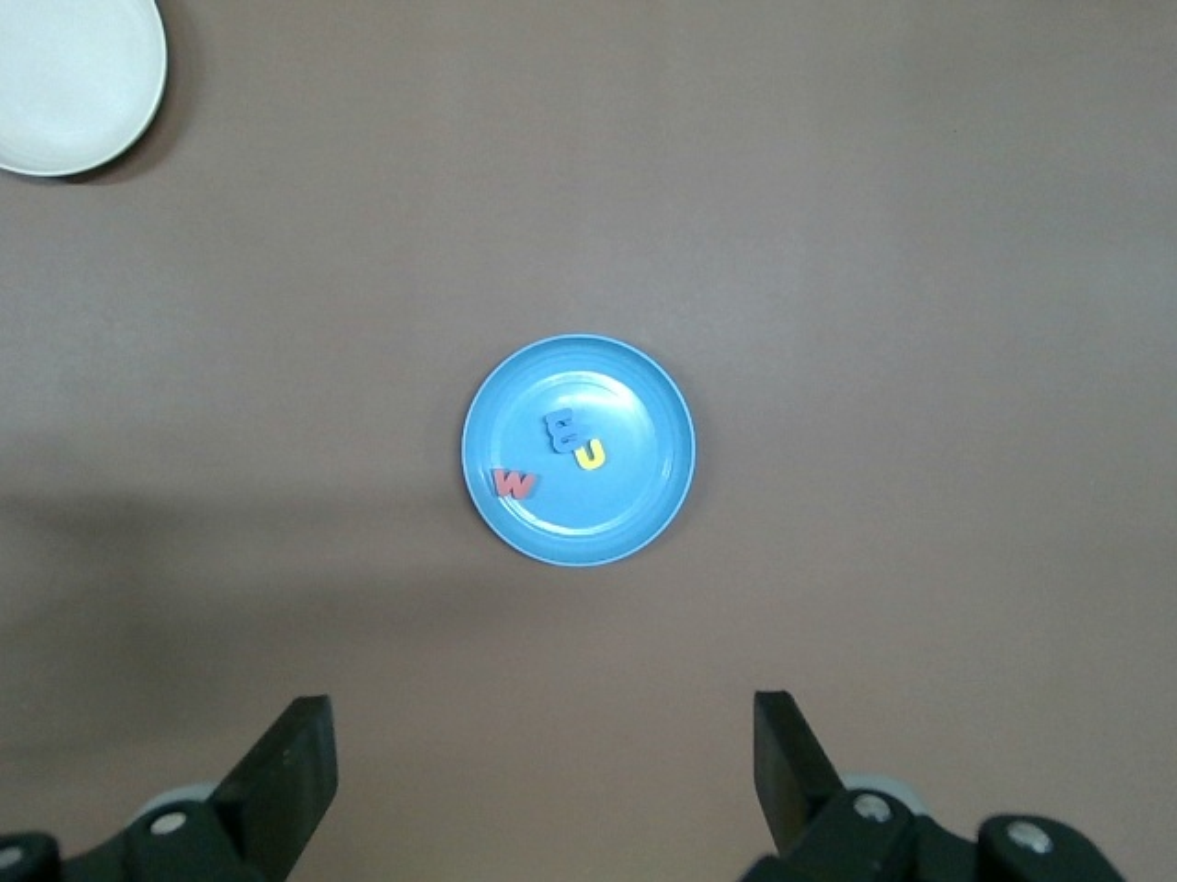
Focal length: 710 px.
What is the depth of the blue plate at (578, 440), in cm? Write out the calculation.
True span ≈ 19.7 cm
Opposite edges: (462, 450), (694, 450)
Apparent span = 694 - 462 = 232 px
Depth = focal length * true span / apparent span = 710 * 19.7 / 232 = 60.3 cm
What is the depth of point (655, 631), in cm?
64.2
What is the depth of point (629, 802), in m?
0.651
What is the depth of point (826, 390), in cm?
63.3
